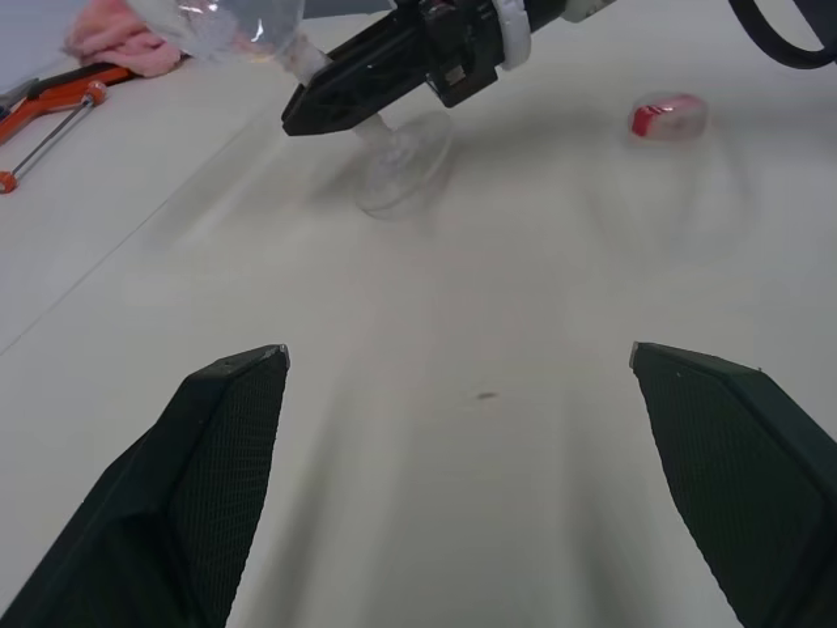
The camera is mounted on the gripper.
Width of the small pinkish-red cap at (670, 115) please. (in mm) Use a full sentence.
A grasp on the small pinkish-red cap at (670, 115) requires a jaw opening of about 39 mm.
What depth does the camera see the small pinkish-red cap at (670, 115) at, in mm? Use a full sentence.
Measured from the camera, the small pinkish-red cap at (670, 115) is 283 mm away.
